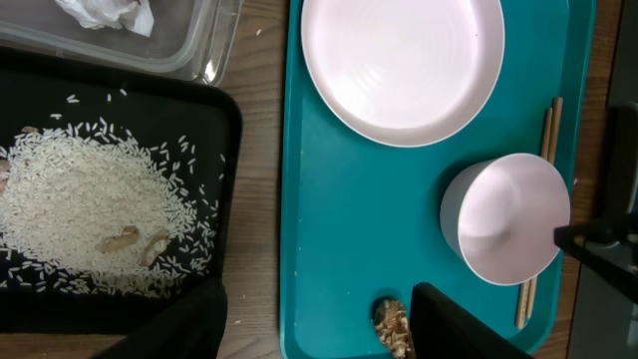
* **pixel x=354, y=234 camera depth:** 0.305 m
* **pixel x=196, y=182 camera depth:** 0.267 m
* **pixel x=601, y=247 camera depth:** 0.239 m
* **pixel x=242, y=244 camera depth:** 0.284 m
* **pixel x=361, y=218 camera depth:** 0.305 m
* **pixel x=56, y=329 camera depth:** 0.240 m
